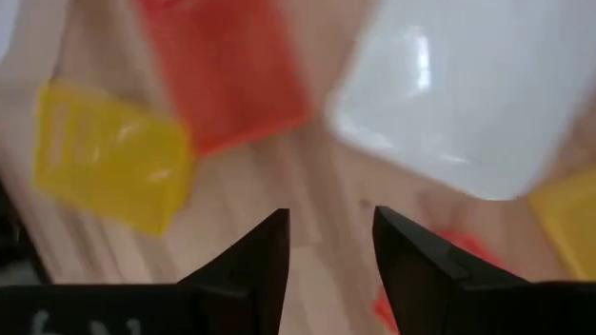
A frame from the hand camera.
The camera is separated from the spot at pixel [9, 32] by 13.9 in.
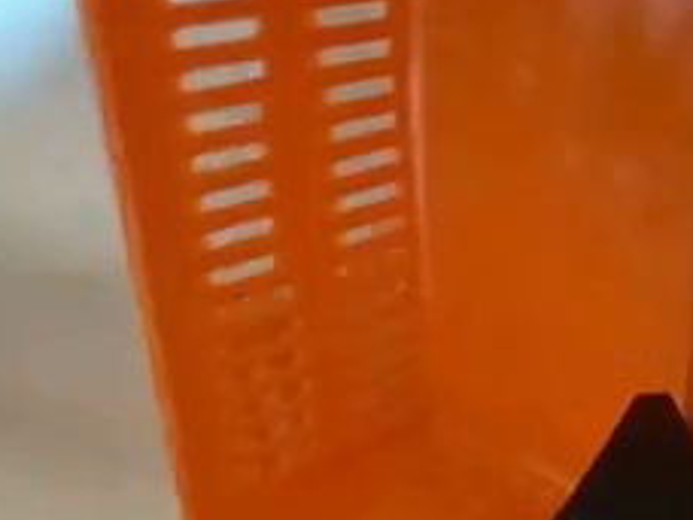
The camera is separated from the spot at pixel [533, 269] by 7.9 in.
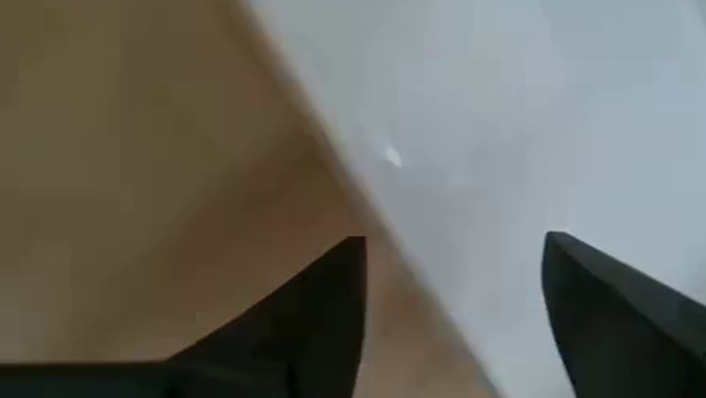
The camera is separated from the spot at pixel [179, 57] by 5.0 in.
